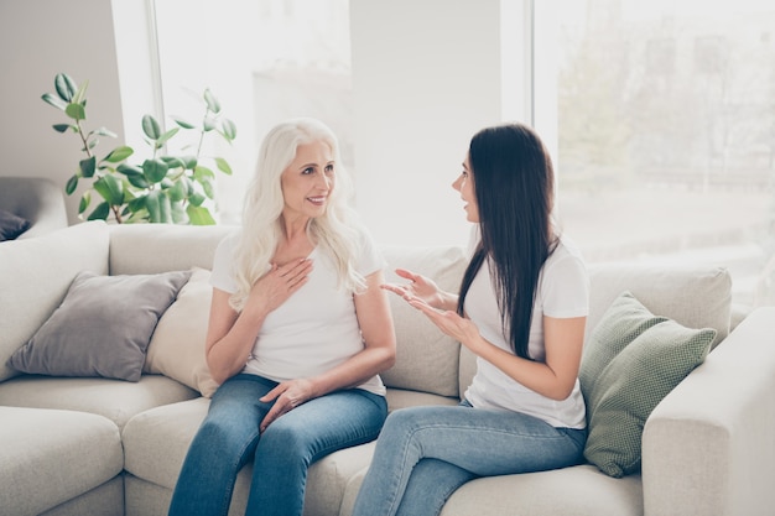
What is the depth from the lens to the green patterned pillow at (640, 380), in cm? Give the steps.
Edges: (674, 320), (588, 463)
True size parallel to the image plane: about 35.8 cm
Size in the image = sqrt((674 - 588)^2 + (463 - 320)^2) = 167 px
Focal length: about 840 px
Distance from the camera = focal length * true size / size in the image = 840 * 35.8 / 167 = 180.1 cm
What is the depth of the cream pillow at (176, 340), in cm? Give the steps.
Edges: (199, 267), (205, 397)
True size parallel to the image plane: about 39.8 cm
Size in the image = sqrt((205 - 199)^2 + (397 - 267)^2) = 130 px
Distance from the camera = focal length * true size / size in the image = 840 * 39.8 / 130 = 257.2 cm
